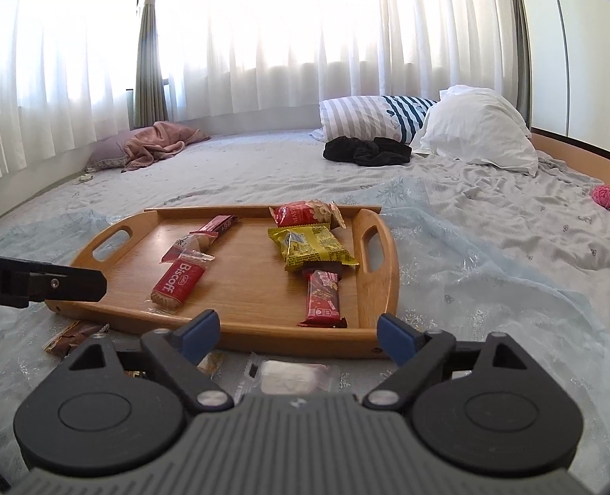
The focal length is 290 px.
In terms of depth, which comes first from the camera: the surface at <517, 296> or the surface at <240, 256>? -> The surface at <517, 296>
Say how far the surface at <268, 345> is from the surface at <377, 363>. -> 3 in
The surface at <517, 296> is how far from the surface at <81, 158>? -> 66 in
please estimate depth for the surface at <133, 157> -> 41 in
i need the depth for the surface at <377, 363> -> 8 in
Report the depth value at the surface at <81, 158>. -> 44 in
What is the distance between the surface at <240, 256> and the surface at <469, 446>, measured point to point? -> 12 in
